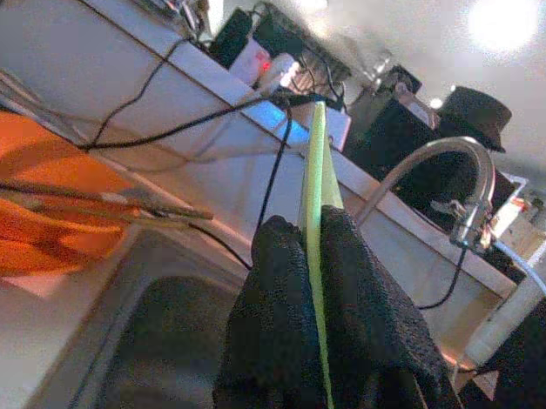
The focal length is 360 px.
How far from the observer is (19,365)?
213mm

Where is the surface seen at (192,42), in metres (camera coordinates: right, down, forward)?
(-0.100, -0.199, 0.432)

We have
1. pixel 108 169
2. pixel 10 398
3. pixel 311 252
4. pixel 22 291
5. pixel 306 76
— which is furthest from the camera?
pixel 306 76

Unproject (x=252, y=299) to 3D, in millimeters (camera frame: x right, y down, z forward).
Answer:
(-4, 18, 67)

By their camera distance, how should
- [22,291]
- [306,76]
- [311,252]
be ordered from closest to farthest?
1. [311,252]
2. [22,291]
3. [306,76]

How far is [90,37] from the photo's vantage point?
420 millimetres

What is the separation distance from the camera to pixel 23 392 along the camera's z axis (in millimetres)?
202

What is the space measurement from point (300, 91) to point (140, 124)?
22.2 cm

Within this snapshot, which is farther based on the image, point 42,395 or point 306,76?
point 306,76

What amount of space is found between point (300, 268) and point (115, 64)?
0.45m

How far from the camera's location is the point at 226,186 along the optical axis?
1.668 ft

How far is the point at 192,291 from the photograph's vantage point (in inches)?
17.06

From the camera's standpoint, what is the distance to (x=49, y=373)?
0.22 meters

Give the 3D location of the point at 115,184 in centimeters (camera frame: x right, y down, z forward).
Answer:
(-16.9, -2.1, 37.6)

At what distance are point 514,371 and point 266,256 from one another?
597 mm

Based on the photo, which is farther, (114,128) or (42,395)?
(114,128)

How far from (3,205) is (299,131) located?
345 mm

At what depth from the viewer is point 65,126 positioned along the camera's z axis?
1.446 ft

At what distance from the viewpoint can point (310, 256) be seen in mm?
79

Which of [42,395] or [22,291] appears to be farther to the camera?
[22,291]

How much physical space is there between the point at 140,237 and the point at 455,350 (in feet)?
1.98

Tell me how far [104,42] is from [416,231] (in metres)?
0.52

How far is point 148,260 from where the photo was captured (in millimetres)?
394
